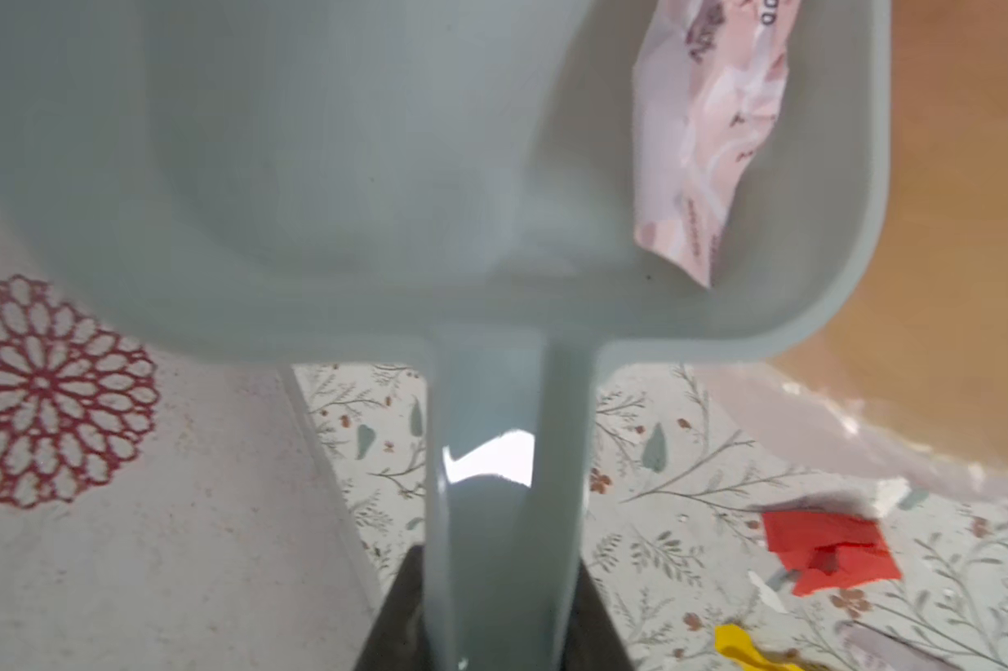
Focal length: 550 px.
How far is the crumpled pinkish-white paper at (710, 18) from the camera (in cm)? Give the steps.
Physical size: about 2.8 cm
Endpoints: (658, 3), (788, 42)
Apparent size = sqrt((788 - 658)^2 + (42 - 3)^2) = 136 px
Depth = focal length * physical size / apparent size = 550 * 2.8 / 136 = 11.3 cm
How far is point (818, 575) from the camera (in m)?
0.333
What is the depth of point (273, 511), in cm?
52.2
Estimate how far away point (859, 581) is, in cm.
32.5
